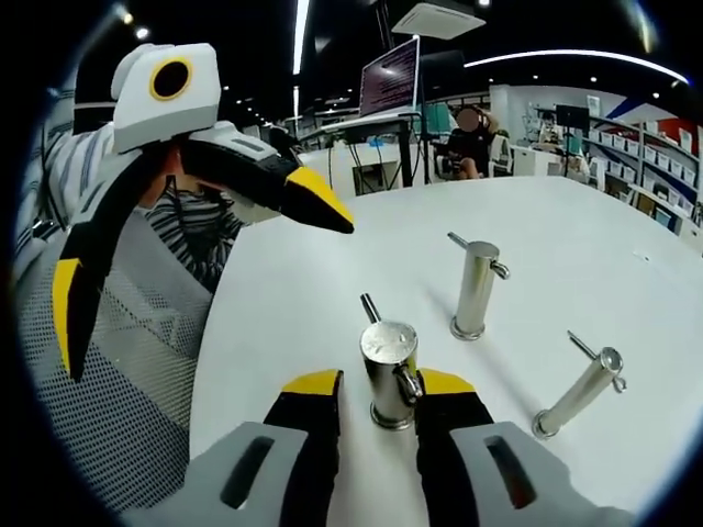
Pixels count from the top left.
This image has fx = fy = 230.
Is pixel <430, 136> less than 300 cm away from where the picture was taken? Yes.
Does the gap between the lens and pixel <377, 416> exceed 8 cm? Yes.
Could you estimate how far pixel <515, 222> is from the camera in centimetres? Looks like 29.9 cm.
Work out how far pixel <535, 310> is from the camera's viewpoint. I need it in centimetres. 15.2 cm, roughly.
Can you estimate how far pixel <515, 222> is from pixel <221, 301> in centimetres? It's about 40.8 cm.
Would pixel <214, 211> be farther from the viewpoint than pixel <221, 301>? Yes.
Give me the depth of pixel <192, 281>. I need it in centimetres. 21.1 cm, roughly.
distance from pixel <377, 416> to pixel <430, 136> in centimetres? Roughly 190.3 cm in a straight line.
